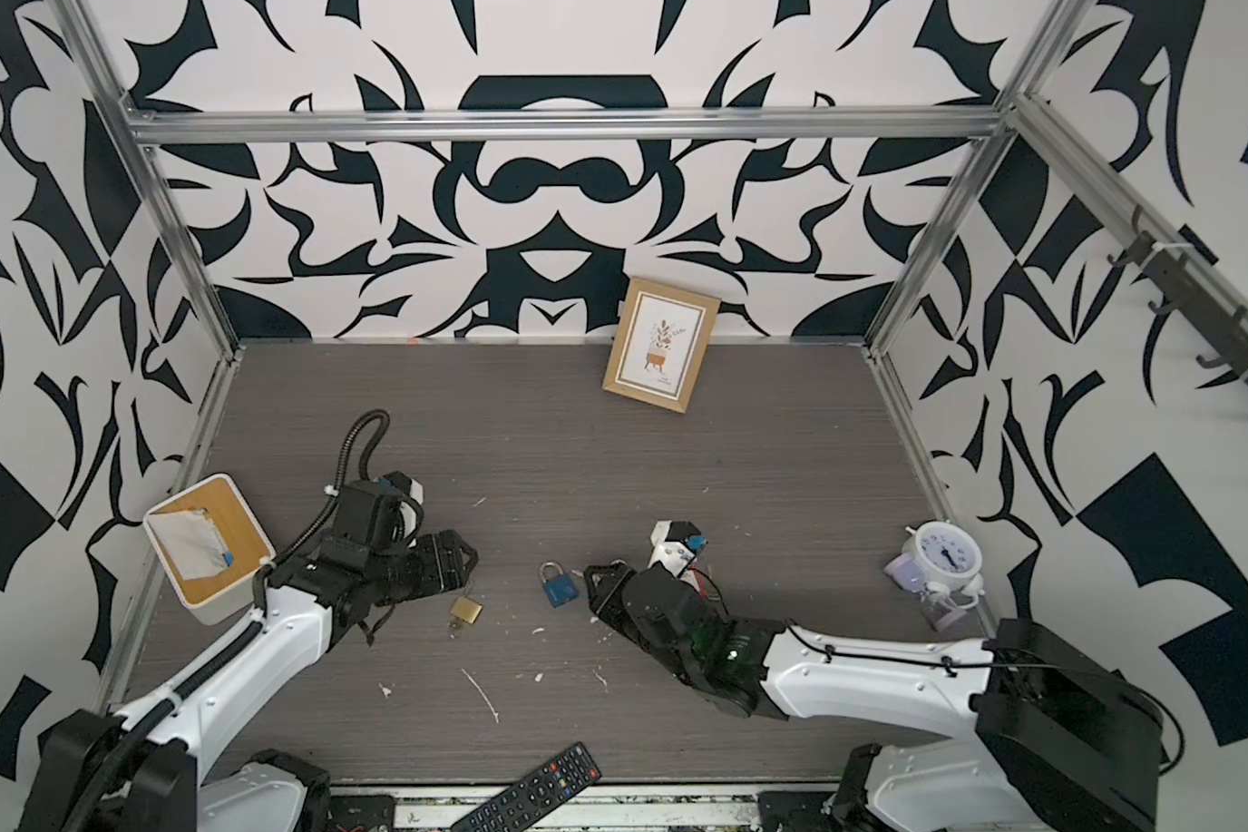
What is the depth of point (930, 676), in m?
0.496
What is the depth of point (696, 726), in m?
0.831
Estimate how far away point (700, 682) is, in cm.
64.3
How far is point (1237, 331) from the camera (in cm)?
61.2
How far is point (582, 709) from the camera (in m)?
0.851
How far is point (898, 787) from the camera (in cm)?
61.0
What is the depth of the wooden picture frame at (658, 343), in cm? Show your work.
True size: about 18.7 cm
Opposite edges: (641, 398), (676, 288)
Apparent size = sqrt((676 - 641)^2 + (398 - 288)^2) = 115 px
Focal length: about 690 px
Depth = focal length * true size / apparent size = 690 * 18.7 / 115 = 112.2 cm
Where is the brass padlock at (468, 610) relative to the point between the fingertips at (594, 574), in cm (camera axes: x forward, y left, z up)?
6.0, 16.3, -6.1
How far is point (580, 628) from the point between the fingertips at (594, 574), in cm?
9.5
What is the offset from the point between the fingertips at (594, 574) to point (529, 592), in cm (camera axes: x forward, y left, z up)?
7.1, 8.1, -4.0
